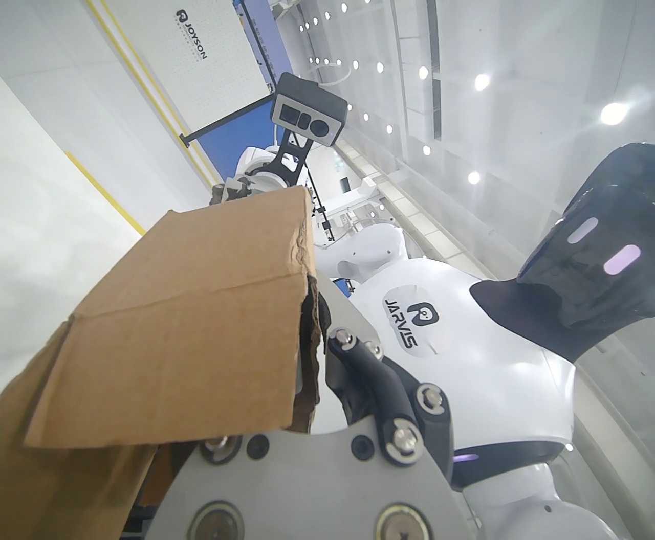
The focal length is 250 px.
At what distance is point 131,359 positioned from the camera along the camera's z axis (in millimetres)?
65

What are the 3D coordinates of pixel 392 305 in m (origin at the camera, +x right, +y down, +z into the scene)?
(0.100, 0.039, 0.306)

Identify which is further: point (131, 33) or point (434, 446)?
point (131, 33)

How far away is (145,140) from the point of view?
1.91 metres

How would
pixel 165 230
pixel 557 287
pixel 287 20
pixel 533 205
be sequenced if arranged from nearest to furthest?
pixel 165 230
pixel 557 287
pixel 533 205
pixel 287 20

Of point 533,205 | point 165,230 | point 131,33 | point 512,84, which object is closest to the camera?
point 165,230

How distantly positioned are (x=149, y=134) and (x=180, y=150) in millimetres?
486

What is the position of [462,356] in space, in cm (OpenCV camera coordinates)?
(15.4, 8.5, 24.8)

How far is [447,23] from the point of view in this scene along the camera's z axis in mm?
3956

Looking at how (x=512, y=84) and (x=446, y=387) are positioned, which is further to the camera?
(x=512, y=84)

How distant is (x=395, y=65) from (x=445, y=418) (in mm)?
7085

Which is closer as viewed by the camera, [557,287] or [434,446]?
[434,446]

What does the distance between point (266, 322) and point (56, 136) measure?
1.80 metres

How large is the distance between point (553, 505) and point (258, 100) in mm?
3067

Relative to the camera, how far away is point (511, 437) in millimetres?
213

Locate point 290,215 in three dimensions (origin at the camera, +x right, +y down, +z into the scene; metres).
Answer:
(-0.010, -0.026, 0.109)

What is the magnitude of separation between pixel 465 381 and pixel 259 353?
0.25 meters

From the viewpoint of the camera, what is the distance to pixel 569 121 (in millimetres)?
3191

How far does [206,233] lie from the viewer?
4.04 inches

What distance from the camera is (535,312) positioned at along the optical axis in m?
0.29

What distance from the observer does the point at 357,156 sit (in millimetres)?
7679

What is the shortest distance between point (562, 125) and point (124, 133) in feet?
17.88

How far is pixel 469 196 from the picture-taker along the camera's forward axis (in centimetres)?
518.5
